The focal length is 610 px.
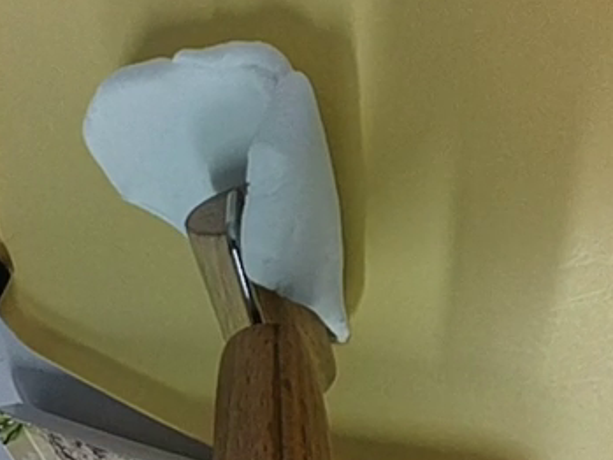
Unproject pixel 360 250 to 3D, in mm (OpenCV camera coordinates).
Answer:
(16, 6, 176)

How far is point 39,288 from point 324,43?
7.38 inches

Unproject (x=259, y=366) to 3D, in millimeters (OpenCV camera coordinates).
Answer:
(-10, 28, 123)

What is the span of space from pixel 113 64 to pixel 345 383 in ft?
0.438

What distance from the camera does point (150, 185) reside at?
0.170 meters

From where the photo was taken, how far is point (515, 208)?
0.150m

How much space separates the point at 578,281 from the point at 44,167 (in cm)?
19.9

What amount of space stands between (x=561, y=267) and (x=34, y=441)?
30.8 cm

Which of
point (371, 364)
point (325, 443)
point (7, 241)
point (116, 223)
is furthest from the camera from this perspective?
point (7, 241)

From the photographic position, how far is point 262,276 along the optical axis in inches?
5.73

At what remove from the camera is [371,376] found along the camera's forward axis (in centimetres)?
19.3

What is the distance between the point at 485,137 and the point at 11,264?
0.749 ft

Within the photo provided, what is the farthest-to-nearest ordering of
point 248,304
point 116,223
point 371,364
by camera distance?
point 116,223 > point 371,364 > point 248,304

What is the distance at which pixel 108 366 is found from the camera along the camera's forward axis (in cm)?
26.1

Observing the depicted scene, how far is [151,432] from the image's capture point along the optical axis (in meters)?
0.276

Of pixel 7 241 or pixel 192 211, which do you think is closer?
pixel 192 211

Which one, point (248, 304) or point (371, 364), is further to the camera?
point (371, 364)

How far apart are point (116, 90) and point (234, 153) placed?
0.038m

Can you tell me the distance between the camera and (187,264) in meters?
0.212

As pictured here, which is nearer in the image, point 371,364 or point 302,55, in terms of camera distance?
point 302,55

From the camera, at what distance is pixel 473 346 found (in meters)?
0.171

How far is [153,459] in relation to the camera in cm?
23.6

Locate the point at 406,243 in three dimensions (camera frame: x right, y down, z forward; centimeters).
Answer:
(2.8, 0.4, 16.9)
